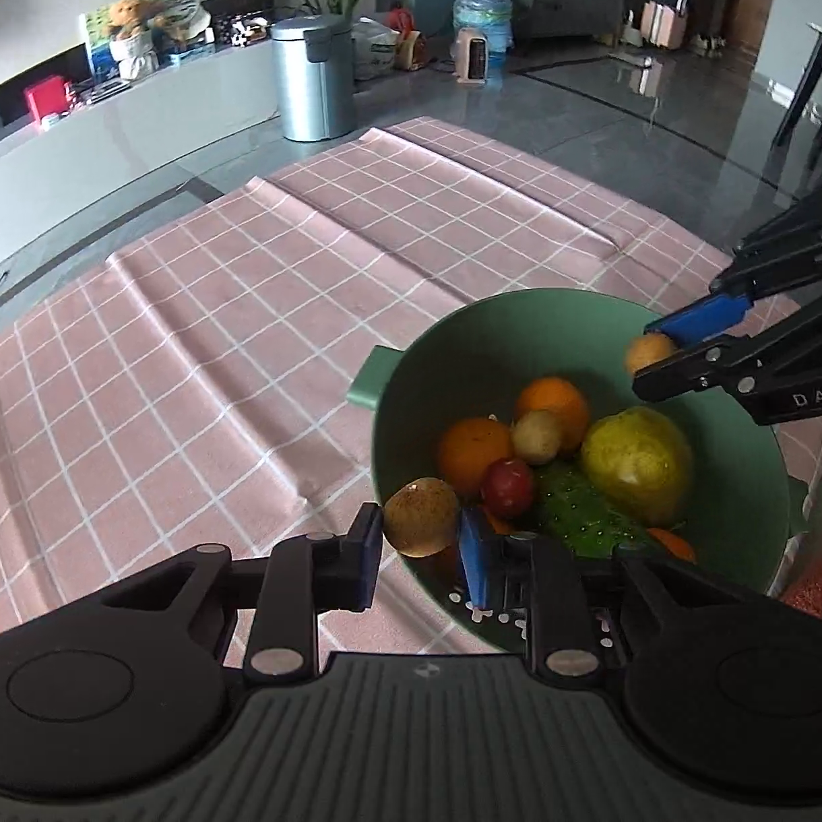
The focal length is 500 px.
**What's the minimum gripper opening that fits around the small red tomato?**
Somewhere near 0.9 inches.

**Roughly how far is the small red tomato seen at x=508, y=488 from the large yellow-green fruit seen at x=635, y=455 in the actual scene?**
~2.5 inches

